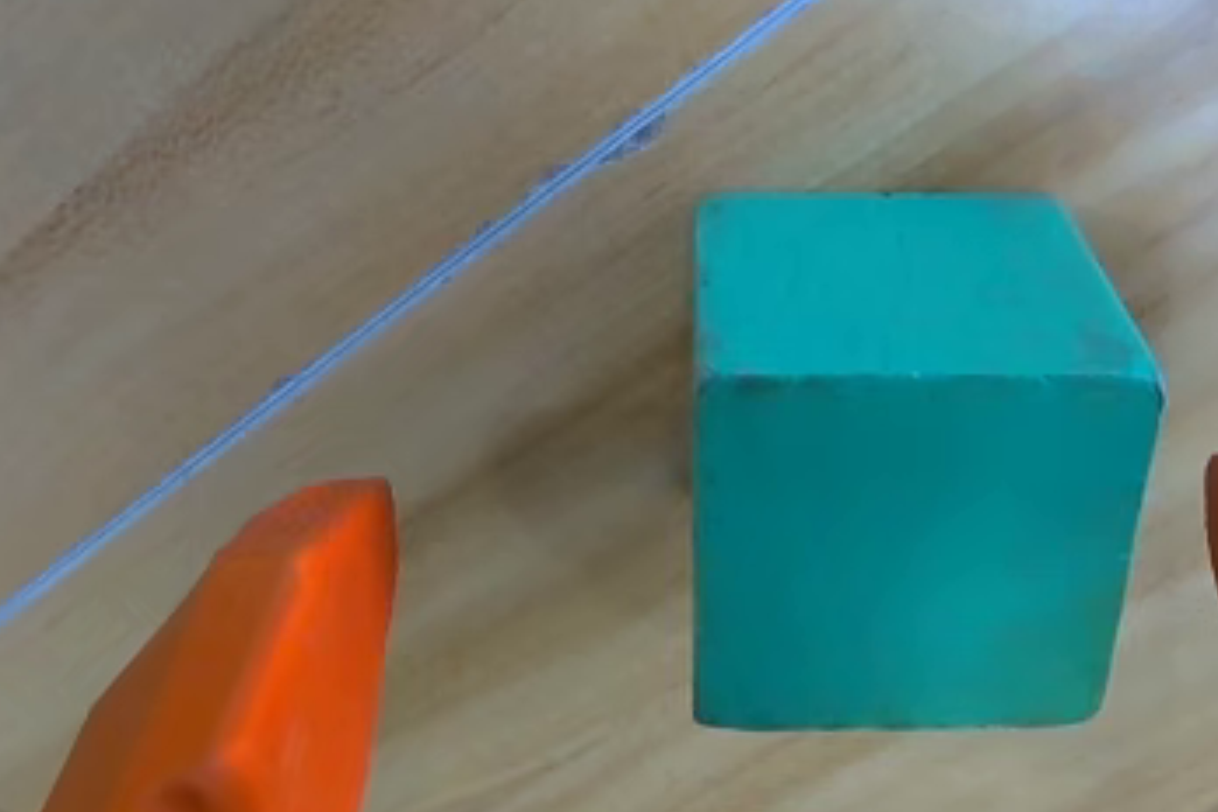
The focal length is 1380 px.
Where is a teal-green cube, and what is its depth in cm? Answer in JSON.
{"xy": [925, 376], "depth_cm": 11.6}
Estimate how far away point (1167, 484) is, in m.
0.171
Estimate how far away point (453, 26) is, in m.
0.139
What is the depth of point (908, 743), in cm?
19.3
